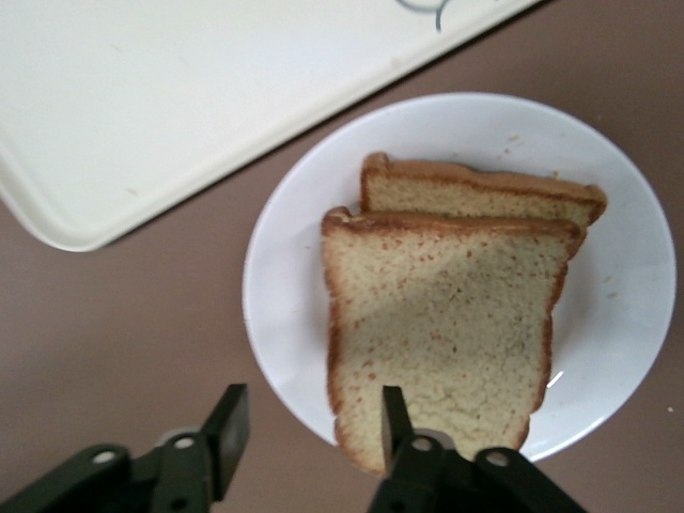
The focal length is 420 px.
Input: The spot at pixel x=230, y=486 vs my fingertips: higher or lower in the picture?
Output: The spot at pixel x=230, y=486 is lower in the picture.
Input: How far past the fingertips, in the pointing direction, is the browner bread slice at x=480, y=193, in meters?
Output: Projected onto the approach axis, the distance from the fingertips to the browner bread slice at x=480, y=193 comes to 0.038 meters.
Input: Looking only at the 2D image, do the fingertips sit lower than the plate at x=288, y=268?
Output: Yes.
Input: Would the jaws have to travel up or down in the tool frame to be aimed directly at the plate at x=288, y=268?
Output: To aim directly at the plate at x=288, y=268, the end effector must shift, in its own frame, up.
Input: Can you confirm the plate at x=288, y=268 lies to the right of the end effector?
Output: no
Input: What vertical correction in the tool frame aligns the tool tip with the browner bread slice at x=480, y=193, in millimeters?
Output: The gripper's vertical error to the browner bread slice at x=480, y=193, expressed in its own frame, is 86 millimeters up.
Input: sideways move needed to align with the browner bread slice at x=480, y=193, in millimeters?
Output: The lateral shift required before the jaws line up with the browner bread slice at x=480, y=193 is 74 millimeters right.
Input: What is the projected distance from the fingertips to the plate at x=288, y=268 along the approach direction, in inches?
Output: In the gripper's forward direction, the gap from the tips to the plate at x=288, y=268 measures 2.8 inches.
